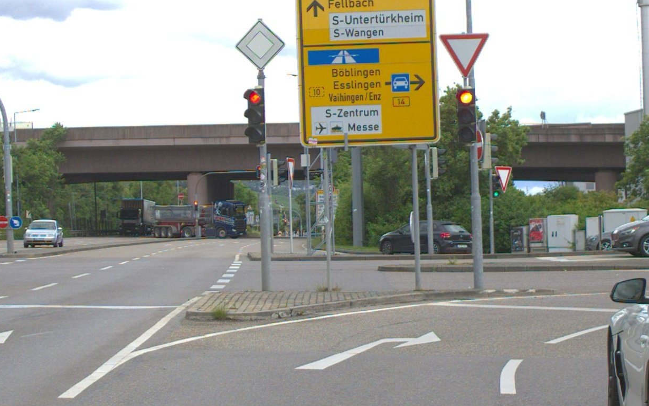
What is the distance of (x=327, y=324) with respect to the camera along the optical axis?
22437 mm

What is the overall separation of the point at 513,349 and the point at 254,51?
12.2 m

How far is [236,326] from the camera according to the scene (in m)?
21.8

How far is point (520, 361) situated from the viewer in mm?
16913

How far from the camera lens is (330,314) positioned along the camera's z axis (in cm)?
2394

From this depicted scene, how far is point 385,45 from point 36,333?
1060 cm

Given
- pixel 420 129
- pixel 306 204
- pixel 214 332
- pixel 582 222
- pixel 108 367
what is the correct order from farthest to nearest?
1. pixel 582 222
2. pixel 306 204
3. pixel 420 129
4. pixel 214 332
5. pixel 108 367

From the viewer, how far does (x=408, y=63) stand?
29391mm

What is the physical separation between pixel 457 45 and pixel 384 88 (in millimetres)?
1473

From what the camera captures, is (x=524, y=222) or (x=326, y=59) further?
(x=524, y=222)

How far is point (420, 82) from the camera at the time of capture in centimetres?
2934

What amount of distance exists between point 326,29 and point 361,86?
1.07m

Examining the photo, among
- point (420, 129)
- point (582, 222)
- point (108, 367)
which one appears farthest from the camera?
point (582, 222)

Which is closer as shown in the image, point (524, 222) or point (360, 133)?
point (360, 133)

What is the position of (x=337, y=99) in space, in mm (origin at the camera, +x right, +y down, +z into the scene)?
(215, -1658, 29325)

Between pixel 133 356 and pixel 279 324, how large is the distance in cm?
512

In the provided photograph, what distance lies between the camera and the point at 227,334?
20521 mm

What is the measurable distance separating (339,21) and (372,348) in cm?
1192

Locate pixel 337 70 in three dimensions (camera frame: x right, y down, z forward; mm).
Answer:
(211, -2129, 29355)

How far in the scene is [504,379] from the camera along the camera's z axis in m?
15.3

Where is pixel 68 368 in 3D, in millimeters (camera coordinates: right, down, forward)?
(-2263, 1455, 15962)

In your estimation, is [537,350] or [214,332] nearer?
[537,350]

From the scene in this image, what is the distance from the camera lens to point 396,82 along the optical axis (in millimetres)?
29342
